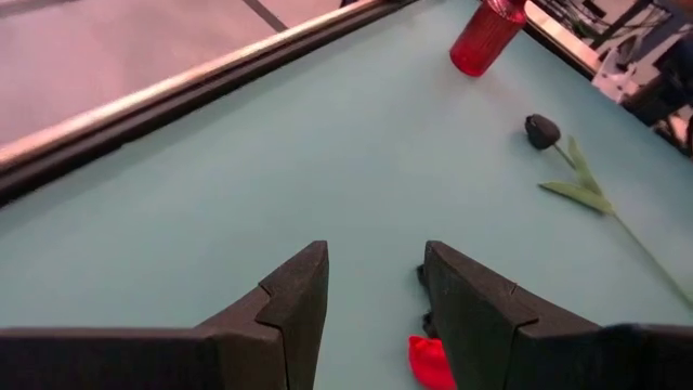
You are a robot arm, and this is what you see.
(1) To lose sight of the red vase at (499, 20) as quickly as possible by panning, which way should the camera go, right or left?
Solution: left
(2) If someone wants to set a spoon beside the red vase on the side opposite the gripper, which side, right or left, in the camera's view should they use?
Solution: right
